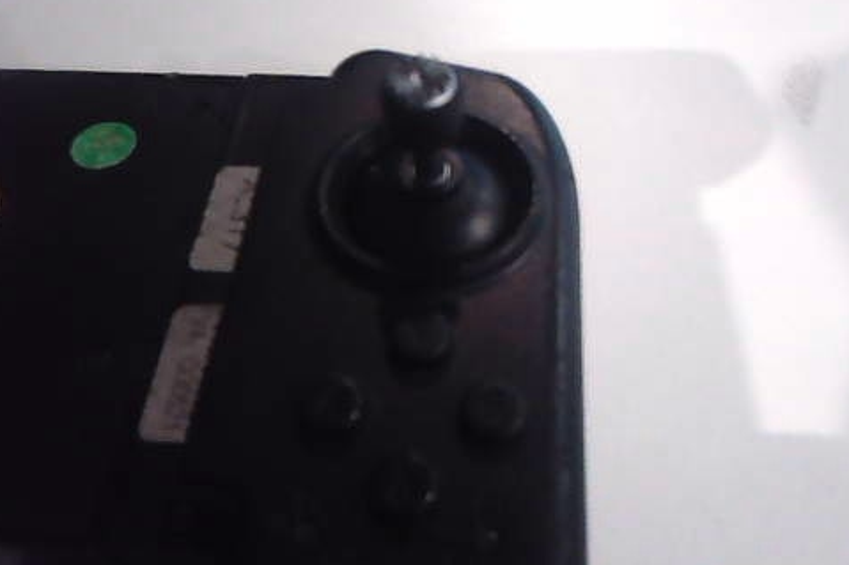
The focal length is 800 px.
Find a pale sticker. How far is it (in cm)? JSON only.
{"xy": [172, 397], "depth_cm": 10.2}
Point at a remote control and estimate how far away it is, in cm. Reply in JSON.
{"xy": [243, 330], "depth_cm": 9.7}
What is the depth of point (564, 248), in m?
0.102
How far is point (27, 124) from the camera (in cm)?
13.0
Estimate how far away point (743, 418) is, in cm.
13.0
